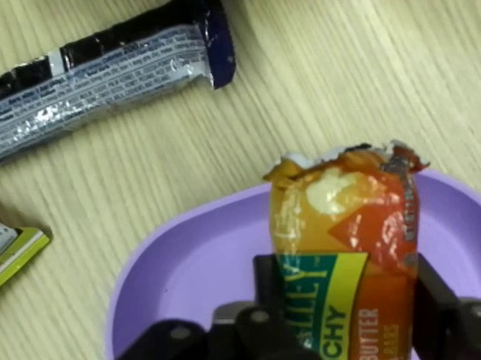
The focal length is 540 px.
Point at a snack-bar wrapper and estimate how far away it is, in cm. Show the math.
Position in the image: (343, 202)
Opposite edges: (280, 269), (416, 276)
Size in the image = sqrt((416 - 280)**2 + (276 - 269)**2) = 136 px
True size ~ 3.7 cm
Distance from the camera = focal length * true size / size in the image = 540 * 3.7 / 136 = 14.7 cm
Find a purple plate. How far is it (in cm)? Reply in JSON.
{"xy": [186, 274], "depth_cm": 26.2}
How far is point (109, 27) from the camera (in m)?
0.259
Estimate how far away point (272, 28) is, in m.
0.251
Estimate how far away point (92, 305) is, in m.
0.270
